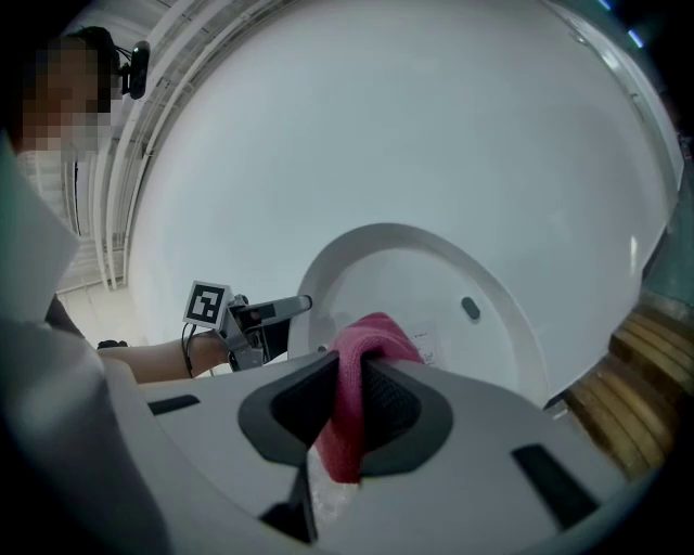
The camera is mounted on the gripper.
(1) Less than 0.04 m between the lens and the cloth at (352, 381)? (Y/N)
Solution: N
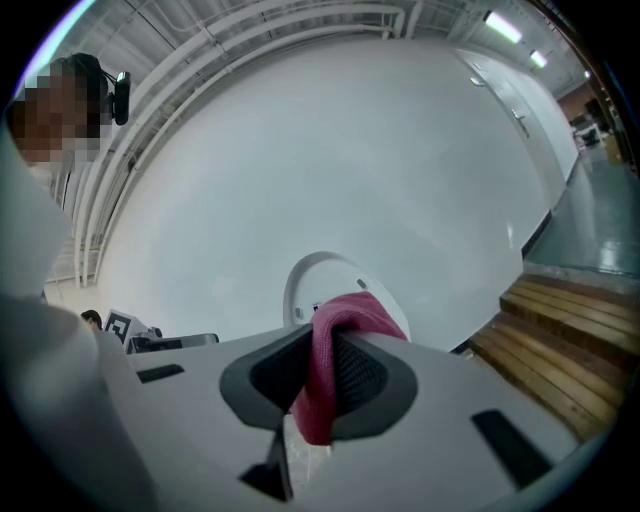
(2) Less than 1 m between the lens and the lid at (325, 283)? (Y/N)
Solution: Y
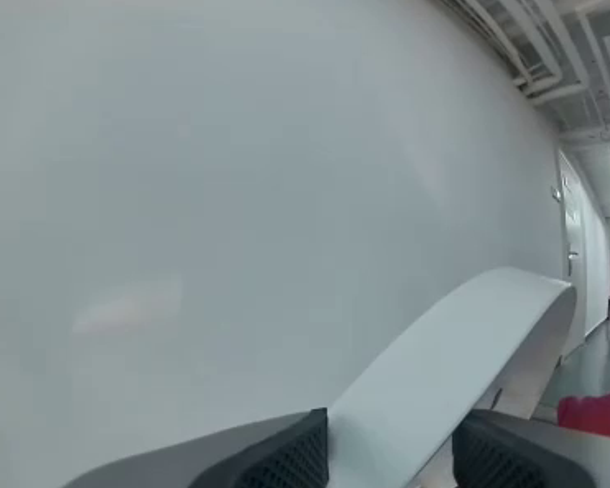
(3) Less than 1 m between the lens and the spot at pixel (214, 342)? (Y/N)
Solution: Y
